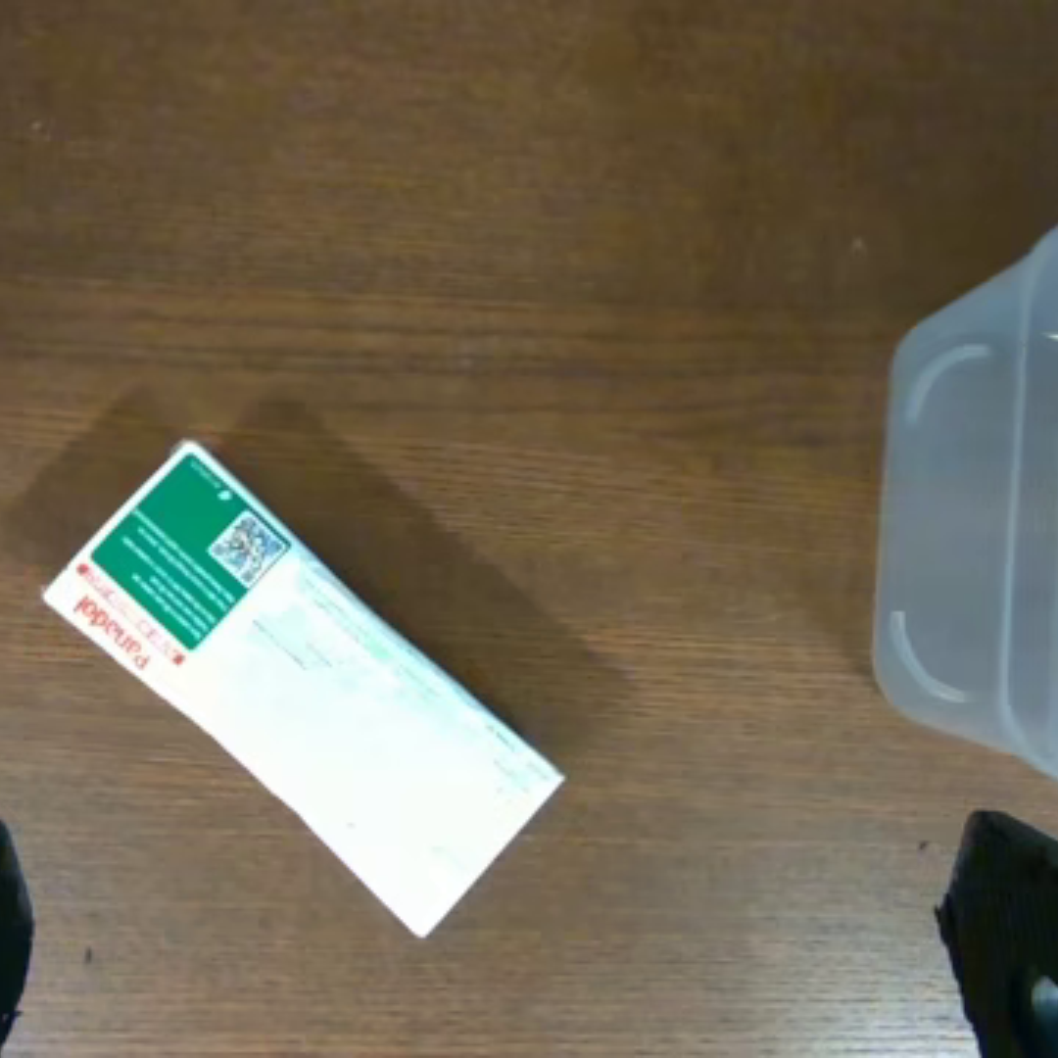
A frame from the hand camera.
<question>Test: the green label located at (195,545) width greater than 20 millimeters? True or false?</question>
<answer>True</answer>
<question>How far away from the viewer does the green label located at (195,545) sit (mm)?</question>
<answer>223 millimeters</answer>
